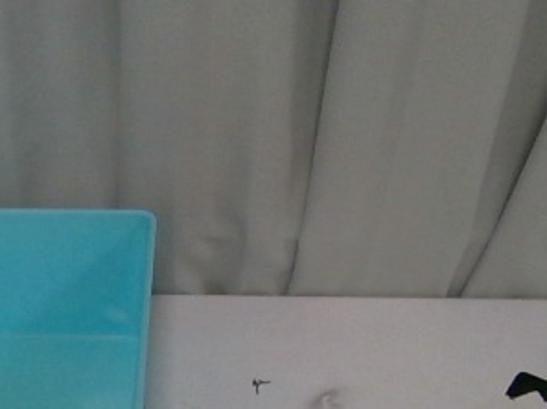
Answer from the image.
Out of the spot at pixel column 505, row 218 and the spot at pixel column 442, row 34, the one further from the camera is the spot at pixel column 505, row 218.
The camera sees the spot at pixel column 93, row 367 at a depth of 50 cm.
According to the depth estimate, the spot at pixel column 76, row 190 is 53 cm from the camera.
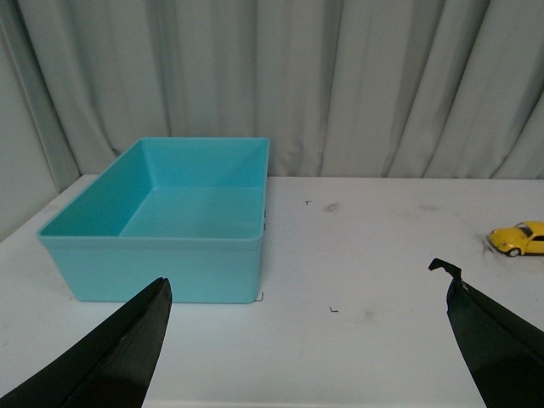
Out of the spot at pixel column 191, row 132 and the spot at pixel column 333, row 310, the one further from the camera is the spot at pixel column 191, row 132.
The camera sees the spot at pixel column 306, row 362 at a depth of 36 cm.
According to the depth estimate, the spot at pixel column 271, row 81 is 58 cm from the camera.
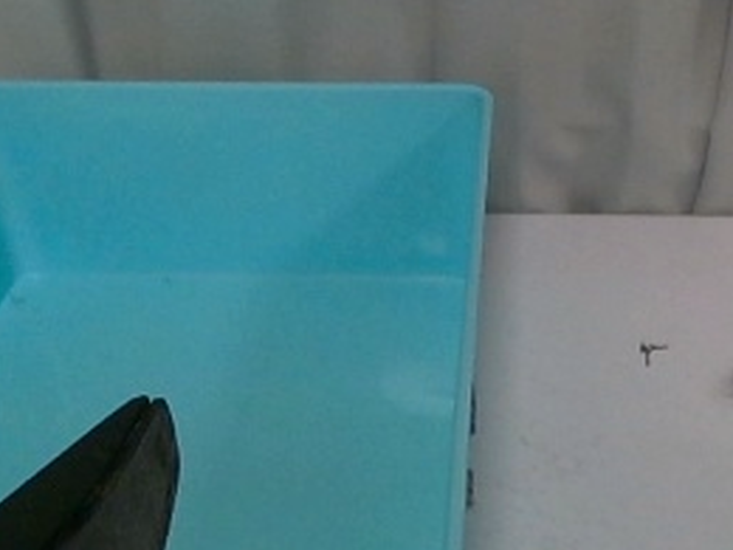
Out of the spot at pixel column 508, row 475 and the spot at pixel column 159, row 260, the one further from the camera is the spot at pixel column 159, row 260.
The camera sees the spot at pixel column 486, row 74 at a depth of 53 cm.
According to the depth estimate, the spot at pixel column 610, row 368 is 49 cm from the camera.
